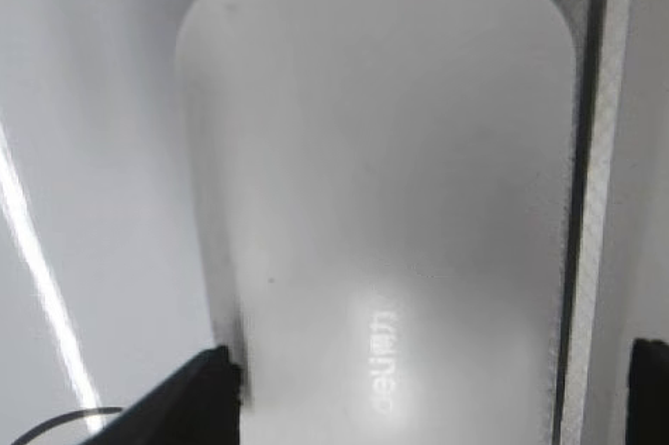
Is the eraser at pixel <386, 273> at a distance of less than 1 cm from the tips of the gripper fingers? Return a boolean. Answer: False
